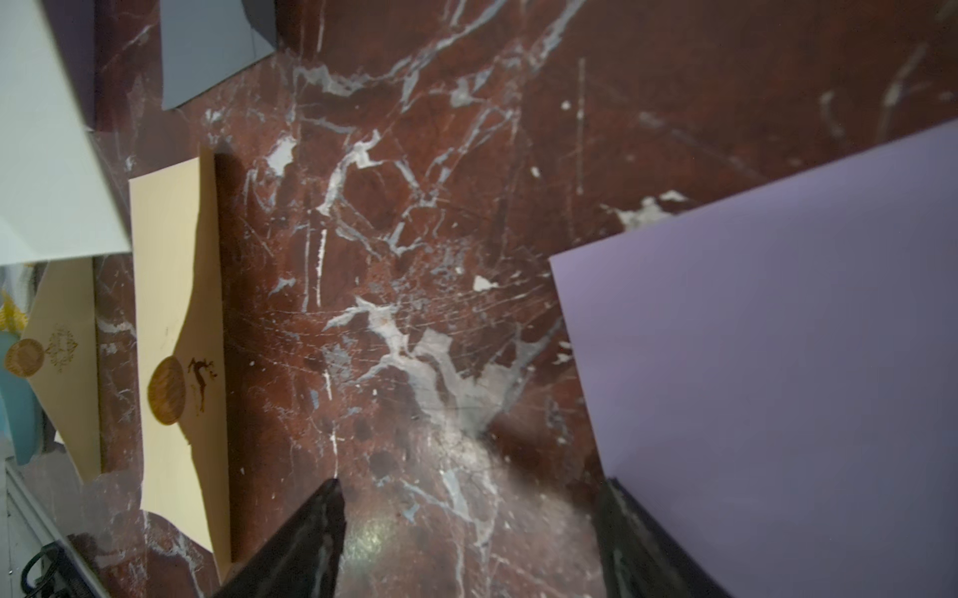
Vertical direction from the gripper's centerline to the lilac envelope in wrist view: up
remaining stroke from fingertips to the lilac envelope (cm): 0.6
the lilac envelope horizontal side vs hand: right
